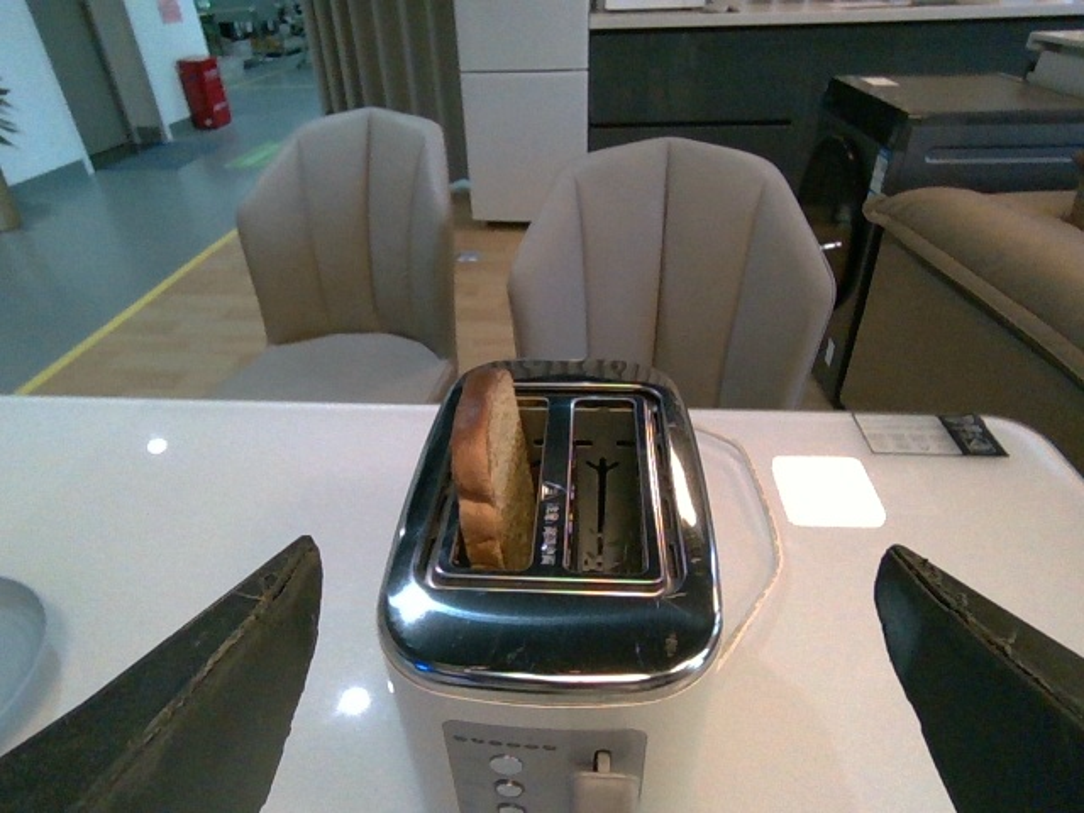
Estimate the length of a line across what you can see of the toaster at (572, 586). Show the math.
True span ≈ 15.1 cm
Edge pixels: (381, 586), (718, 586)
Apparent span = 718 - 381 = 337 px
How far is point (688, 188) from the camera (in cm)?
107.5
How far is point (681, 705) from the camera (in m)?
0.277
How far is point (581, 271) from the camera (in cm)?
109.7
